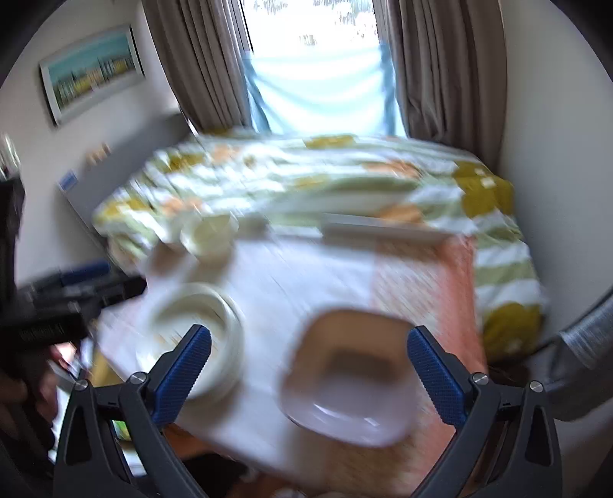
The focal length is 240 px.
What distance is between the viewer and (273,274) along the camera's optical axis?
39.1 cm

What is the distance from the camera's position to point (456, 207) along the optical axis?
633mm

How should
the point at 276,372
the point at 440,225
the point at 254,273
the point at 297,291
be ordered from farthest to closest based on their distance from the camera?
the point at 440,225
the point at 254,273
the point at 297,291
the point at 276,372

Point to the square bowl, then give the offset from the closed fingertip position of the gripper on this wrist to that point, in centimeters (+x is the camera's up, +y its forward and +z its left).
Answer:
(351, 377), offset (-10.7, 12.9, -5.3)

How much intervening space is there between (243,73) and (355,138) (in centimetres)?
92.8

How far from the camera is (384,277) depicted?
35.0 cm

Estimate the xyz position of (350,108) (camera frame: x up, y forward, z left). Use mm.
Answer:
(964, 1246, -276)

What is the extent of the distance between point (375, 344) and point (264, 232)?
30.0 cm

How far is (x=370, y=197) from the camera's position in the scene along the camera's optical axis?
2.342ft

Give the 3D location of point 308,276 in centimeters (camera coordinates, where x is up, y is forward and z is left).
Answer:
(-2.6, 37.6, -0.2)

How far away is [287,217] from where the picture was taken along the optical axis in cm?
76.8

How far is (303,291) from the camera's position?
359mm

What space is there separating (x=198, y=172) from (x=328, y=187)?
0.794m

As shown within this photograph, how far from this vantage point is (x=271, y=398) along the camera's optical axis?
0.256 m

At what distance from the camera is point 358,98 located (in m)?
1.184

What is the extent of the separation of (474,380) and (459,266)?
29.9 cm

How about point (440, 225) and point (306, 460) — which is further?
point (440, 225)

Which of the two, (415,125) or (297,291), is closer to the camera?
(297,291)
